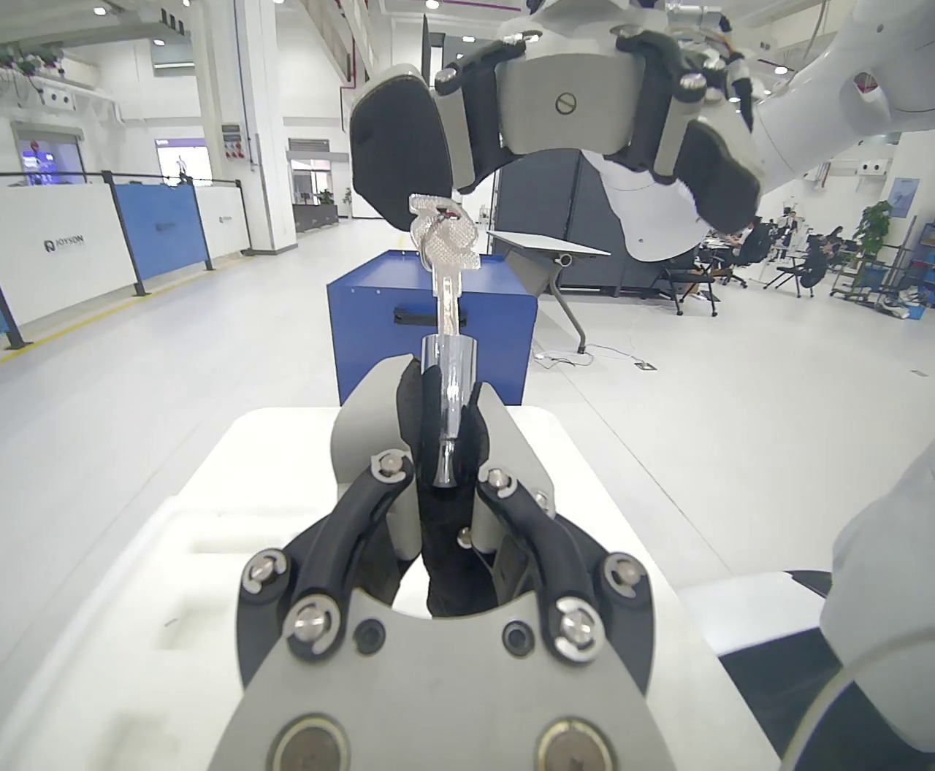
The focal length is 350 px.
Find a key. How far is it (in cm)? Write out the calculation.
Pixel: (443, 231)
Edge pixels: (423, 265), (479, 260)
Size in the image = sqrt((479 - 423)^2 + (265 - 260)^2) = 56 px
Physical size ≈ 2.2 cm
Depth = focal length * physical size / size in the image = 350 * 2.2 / 56 = 13.8 cm
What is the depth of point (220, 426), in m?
1.634
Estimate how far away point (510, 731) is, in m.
0.048
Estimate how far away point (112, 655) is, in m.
0.255
